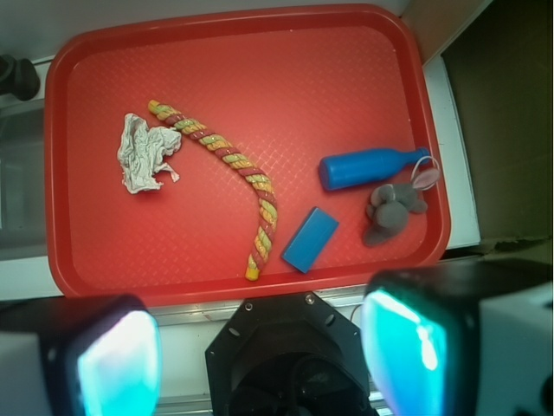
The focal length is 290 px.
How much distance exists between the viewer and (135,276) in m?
0.286

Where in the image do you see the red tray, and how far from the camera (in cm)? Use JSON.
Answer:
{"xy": [260, 52], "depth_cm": 30.6}

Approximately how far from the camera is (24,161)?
0.298 metres

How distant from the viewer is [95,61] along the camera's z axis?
30.2 centimetres

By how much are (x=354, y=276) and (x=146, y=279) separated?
0.207m

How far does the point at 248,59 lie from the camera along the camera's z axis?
30.5cm

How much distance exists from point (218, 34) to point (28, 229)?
0.975 ft

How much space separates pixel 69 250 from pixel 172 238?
109mm

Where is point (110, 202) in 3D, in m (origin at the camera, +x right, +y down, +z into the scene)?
(-0.158, -0.010, 0.291)

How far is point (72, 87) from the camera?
0.981 ft

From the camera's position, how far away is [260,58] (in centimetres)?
30.5

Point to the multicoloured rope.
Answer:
(234, 165)

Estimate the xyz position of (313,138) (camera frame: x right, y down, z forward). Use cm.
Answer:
(5.3, -7.8, 30.0)

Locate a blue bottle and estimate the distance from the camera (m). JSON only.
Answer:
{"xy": [372, 166], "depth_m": 0.275}

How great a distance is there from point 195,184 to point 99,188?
10.1 centimetres

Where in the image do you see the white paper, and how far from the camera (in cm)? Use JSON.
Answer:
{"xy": [146, 153], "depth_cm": 27.5}

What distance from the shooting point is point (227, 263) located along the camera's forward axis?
28.9 centimetres

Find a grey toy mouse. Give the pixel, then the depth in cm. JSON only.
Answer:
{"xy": [394, 212], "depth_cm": 26.7}

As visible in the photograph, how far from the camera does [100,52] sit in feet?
0.991

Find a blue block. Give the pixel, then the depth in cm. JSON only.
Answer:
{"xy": [308, 239], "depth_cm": 28.1}
